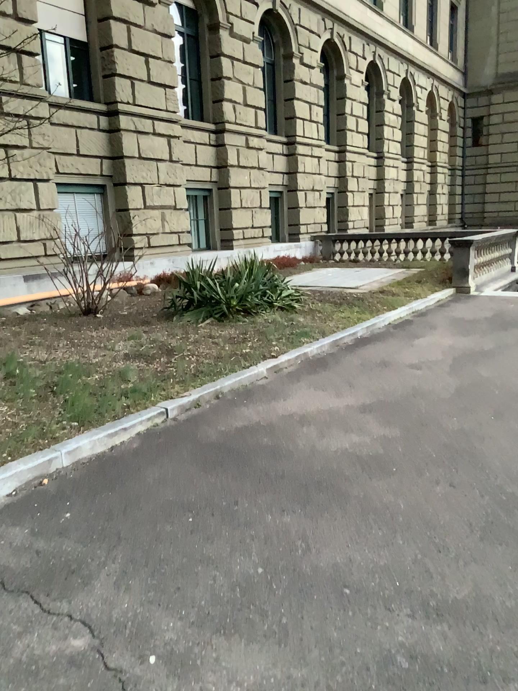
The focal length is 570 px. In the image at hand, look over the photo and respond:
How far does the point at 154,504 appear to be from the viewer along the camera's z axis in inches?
124

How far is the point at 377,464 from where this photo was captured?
3615 mm

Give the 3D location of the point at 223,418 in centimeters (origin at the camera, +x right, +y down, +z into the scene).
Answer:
(-26, 62, 446)

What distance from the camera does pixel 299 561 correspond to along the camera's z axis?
263 centimetres

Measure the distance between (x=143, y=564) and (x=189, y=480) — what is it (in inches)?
33.4

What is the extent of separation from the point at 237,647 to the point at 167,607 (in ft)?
1.20

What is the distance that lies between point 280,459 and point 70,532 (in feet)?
4.54

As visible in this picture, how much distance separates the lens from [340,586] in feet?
8.05

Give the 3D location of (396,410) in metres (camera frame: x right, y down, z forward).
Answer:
(1.10, 0.57, 4.54)

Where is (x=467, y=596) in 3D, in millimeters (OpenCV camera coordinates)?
(865, 1071, 2379)

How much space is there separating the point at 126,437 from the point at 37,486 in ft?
2.62

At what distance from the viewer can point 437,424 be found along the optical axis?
13.9ft

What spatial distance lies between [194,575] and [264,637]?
0.49 metres

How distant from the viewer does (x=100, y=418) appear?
429 centimetres

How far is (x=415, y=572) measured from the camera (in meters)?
2.54

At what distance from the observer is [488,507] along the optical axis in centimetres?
308

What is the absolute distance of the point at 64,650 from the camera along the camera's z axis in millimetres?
2105
